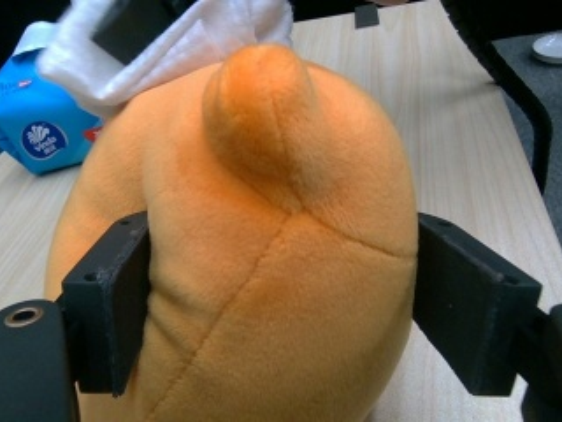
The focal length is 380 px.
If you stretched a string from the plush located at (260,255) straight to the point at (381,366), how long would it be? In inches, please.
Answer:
1.4
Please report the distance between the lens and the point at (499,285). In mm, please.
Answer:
67
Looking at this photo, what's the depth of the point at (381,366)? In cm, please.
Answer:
7.9
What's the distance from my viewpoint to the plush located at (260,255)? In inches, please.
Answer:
2.6
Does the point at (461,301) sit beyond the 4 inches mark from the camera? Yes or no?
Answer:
No
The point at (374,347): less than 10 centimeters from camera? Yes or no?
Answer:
Yes
